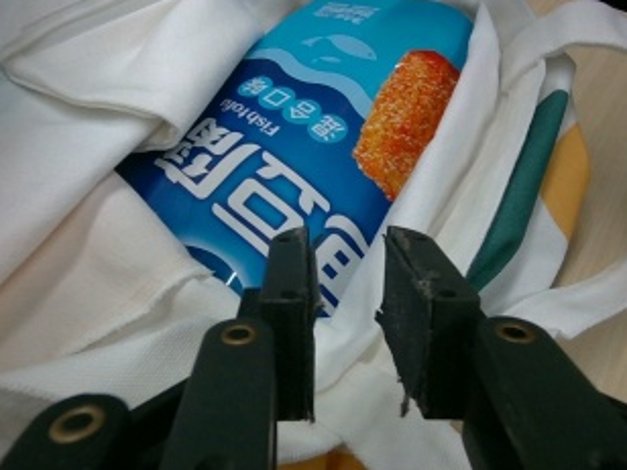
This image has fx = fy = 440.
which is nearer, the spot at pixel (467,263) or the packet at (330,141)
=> the spot at pixel (467,263)
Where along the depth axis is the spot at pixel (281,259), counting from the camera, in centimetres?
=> about 8.8 cm
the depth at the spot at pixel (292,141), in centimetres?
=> about 19.2 cm
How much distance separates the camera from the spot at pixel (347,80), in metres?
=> about 0.207 m
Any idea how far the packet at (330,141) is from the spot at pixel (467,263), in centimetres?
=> about 8.0 cm
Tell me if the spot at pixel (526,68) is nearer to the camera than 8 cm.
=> nope
